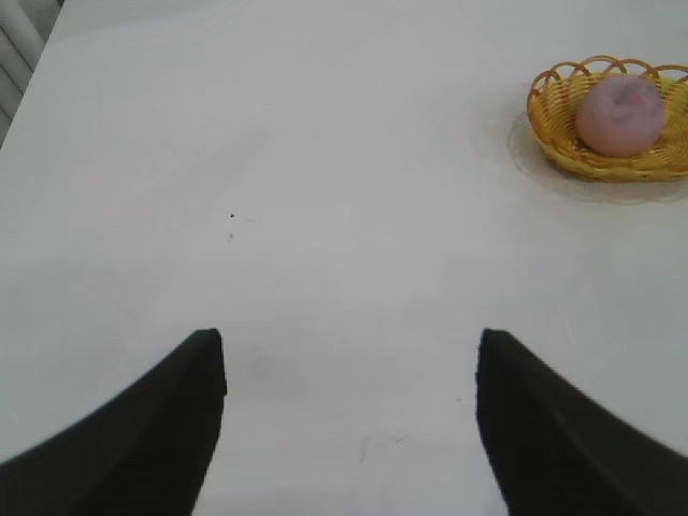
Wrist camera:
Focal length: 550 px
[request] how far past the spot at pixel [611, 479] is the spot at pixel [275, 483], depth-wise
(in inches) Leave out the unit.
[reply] 8.4
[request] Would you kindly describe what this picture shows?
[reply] A mostly bare, whitish tabletop is seen from above, with a pinkish, rounded, fruit-like object in a yellow woven basket at the upper right and two dark gripper fingers at the bottom.
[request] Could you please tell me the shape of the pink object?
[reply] Roughly round
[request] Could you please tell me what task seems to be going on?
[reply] Possibly moving an object into or out of a container
